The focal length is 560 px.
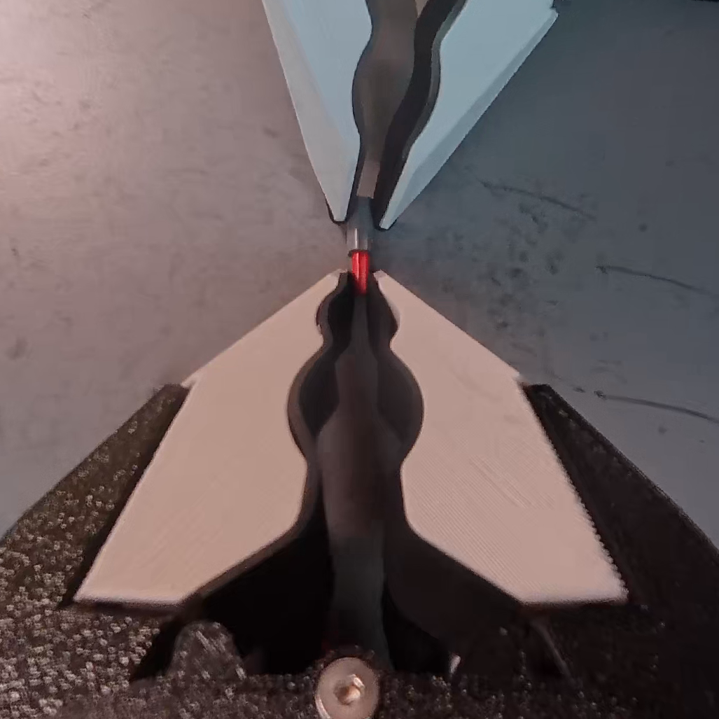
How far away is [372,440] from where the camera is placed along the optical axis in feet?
0.483

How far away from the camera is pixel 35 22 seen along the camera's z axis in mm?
159

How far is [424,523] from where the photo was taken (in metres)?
0.073

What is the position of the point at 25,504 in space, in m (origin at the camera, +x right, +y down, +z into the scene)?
(-0.080, 0.034, 0.137)

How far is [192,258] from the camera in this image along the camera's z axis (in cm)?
15.2

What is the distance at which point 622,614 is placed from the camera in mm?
64

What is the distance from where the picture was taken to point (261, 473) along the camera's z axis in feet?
0.264

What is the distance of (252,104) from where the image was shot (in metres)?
0.161

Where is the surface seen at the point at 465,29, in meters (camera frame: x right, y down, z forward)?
(0.022, -0.070, 0.115)

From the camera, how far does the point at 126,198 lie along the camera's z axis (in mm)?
153

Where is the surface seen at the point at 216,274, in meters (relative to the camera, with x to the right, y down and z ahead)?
(-0.039, -0.023, 0.151)

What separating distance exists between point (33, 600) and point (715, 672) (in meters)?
0.073

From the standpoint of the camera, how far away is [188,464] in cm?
8.2
